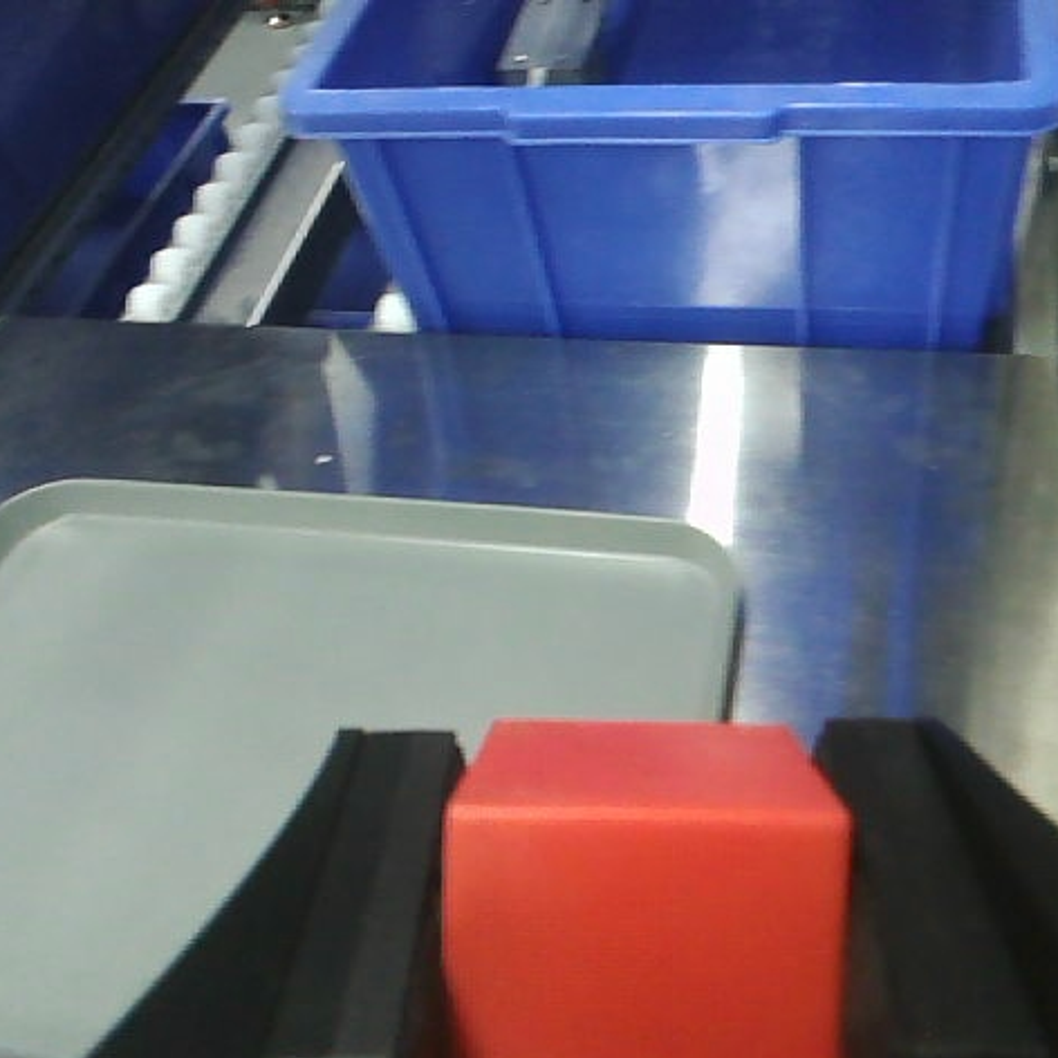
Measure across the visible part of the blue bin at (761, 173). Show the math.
Physical span ≈ 31.5 cm
Edge pixels: (350, 173), (1023, 173)
Apparent span = 1023 - 350 = 673 px
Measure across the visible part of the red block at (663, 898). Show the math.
Physical span ≈ 3.3 cm
Edge pixels: (444, 898), (846, 898)
Apparent span = 846 - 444 = 402 px
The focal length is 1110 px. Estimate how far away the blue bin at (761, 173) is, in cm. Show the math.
Depth = focal length * physical span / apparent span = 1110 * 31.5 / 673 = 52.0 cm
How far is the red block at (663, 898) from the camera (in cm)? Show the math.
Depth = focal length * physical span / apparent span = 1110 * 3.3 / 402 = 9.1 cm
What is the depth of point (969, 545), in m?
0.467
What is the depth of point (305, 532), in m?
0.507
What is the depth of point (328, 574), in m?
0.492
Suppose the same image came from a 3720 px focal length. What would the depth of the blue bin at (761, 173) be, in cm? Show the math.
Depth = focal length * physical span / apparent span = 3720 * 31.5 / 673 = 174.1 cm
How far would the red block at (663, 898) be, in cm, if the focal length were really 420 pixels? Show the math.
Depth = focal length * physical span / apparent span = 420 * 3.3 / 402 = 3.4 cm
